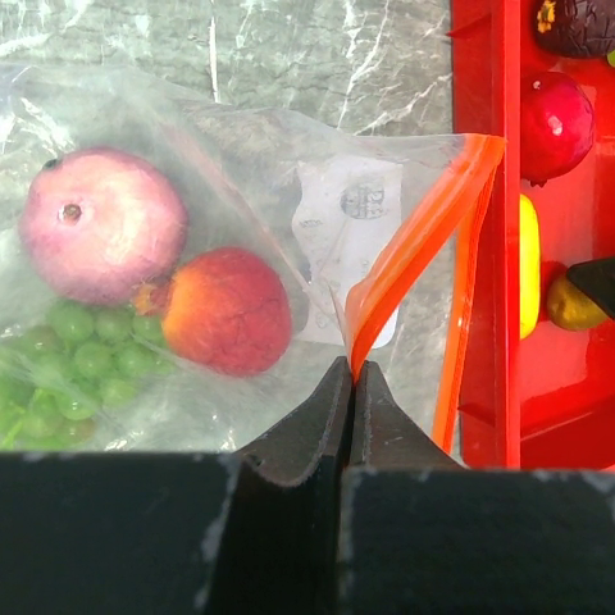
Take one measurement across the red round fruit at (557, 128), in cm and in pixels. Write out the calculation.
Real size ~ 7.1 cm
Endpoints: (557, 72), (557, 176)
Size in pixels = 176 - 72 = 104 px
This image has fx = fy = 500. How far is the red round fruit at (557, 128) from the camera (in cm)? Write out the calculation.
Depth = focal length * real size / size in pixels = 500 * 7.1 / 104 = 34.1 cm
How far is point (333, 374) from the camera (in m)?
0.128
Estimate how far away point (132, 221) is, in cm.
23.2
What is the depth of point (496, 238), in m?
0.344
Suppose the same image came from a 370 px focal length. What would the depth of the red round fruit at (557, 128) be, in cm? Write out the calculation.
Depth = focal length * real size / size in pixels = 370 * 7.1 / 104 = 25.3 cm
